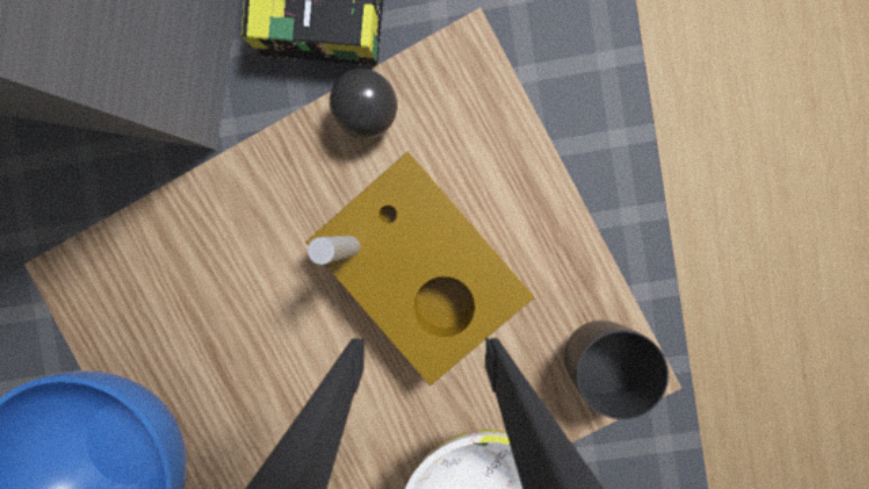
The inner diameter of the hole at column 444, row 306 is 0.03 metres.
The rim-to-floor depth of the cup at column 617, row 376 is 0.03 metres.
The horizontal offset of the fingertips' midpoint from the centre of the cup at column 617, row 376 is 0.11 metres.
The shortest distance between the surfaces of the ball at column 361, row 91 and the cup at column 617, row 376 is 0.17 metres.
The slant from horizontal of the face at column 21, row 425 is 63 degrees.
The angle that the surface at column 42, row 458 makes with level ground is 47 degrees.
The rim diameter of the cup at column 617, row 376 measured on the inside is 0.05 metres.
